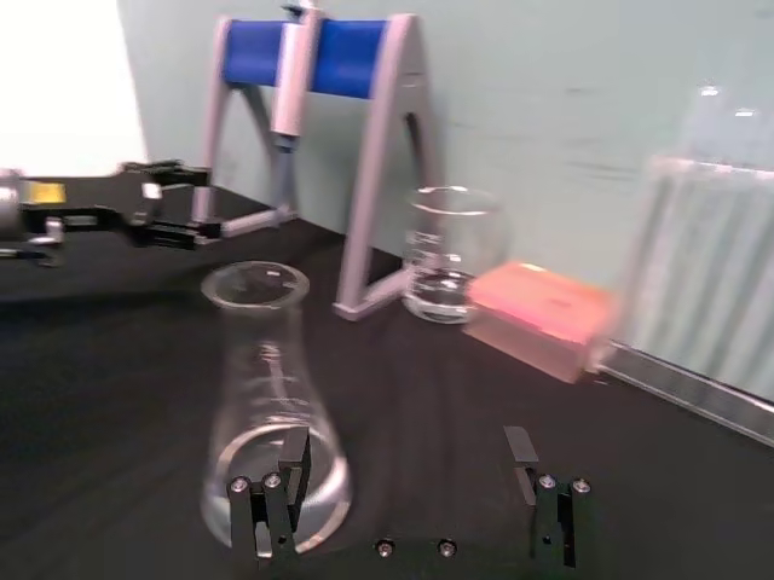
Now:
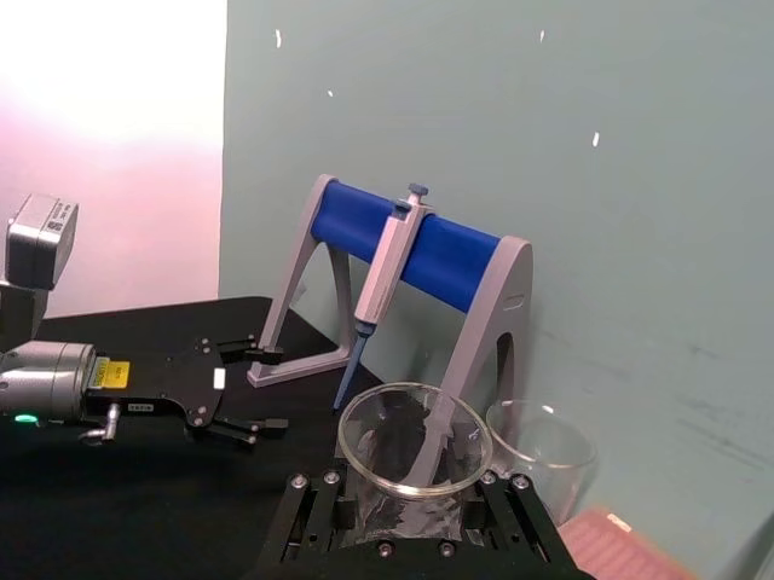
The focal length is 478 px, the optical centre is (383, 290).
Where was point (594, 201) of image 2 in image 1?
out of view
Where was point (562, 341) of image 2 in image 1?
[468, 126]
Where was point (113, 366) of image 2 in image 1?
[47, 187]
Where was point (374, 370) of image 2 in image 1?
[311, 219]
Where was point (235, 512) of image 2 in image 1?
[198, 322]
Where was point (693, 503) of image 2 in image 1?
[587, 231]
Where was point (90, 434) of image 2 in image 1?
[35, 241]
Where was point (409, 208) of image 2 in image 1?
[303, 10]
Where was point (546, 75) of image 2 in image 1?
out of view
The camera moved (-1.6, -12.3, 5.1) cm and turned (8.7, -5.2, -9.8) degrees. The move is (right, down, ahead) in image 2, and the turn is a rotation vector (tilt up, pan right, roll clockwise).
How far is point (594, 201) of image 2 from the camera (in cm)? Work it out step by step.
Same point in image 1: out of view, so can't triangulate
Estimated depth ≈ 41.6 cm
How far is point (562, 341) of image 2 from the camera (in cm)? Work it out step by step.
Same point in image 1: (468, 126)
Lens distortion: small
With the camera's turn undone = (468, 126) rotated by (-8.7, 5.2, 9.8) degrees = (530, 221)
Shift in y = 221 - 341 = -120 px
Pixels from centre = 221 - 290 = -69 px
Depth = (focal length × move down - pixels from centre × move ahead) / shift = (478 × (-12.3) - (-69) × 5.1) / (-120) = (-5879.4 - (-351.9)) / (-120) = -5527.5 / (-120) = 46.1 cm
